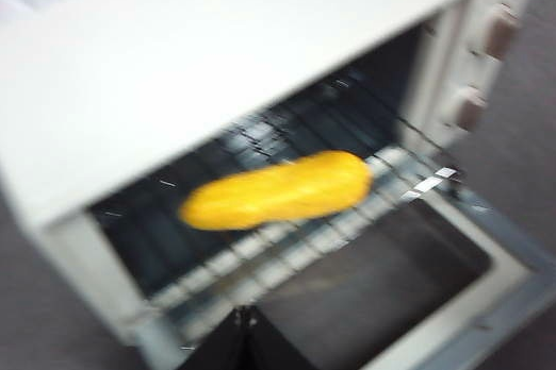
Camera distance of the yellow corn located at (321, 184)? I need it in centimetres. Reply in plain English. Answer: From the viewpoint of this photo, the yellow corn located at (321, 184) is 34 centimetres away.
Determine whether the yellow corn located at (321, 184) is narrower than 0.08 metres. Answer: Yes.
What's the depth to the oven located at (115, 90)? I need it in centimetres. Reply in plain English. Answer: The z-distance from the camera to the oven located at (115, 90) is 28 centimetres.
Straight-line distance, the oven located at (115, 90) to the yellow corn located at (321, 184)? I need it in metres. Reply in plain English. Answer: A string stretched from the oven located at (115, 90) to the yellow corn located at (321, 184) would measure 0.15 metres.
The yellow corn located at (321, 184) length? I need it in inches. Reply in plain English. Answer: Judging from the image, the yellow corn located at (321, 184) is about 5 inches long.
